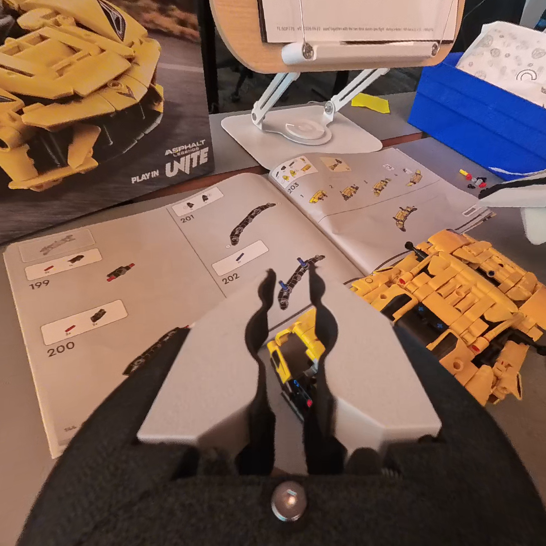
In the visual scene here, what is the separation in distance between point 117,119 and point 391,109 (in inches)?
20.88

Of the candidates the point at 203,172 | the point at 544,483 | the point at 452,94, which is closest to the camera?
the point at 544,483

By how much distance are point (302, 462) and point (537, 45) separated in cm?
71.2

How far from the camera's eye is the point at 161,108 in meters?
0.303

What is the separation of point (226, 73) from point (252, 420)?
9.391 feet

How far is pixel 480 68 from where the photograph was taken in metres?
0.501

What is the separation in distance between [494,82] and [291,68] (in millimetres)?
410

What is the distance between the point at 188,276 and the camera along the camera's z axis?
269 mm

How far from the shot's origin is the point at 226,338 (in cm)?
9.0

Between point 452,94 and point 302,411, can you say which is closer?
point 302,411

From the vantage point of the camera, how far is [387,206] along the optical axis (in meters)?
0.368

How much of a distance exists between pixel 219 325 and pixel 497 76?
0.655m

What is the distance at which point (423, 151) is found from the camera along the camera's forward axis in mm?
497

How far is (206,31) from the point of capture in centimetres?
168.3

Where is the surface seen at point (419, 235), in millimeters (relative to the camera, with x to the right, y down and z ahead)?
(174, -43, 335)

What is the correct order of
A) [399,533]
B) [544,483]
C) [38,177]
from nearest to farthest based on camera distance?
[399,533]
[544,483]
[38,177]

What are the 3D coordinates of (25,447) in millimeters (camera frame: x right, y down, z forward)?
(-146, 105, 178)

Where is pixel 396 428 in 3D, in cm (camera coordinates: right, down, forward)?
(2.8, 3.5, 6.0)

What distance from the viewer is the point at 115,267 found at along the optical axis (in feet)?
0.883

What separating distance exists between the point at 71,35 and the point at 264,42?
0.153m

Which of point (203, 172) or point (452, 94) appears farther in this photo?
point (452, 94)

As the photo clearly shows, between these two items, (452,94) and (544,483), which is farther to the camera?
(452,94)

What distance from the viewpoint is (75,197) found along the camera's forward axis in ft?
0.968
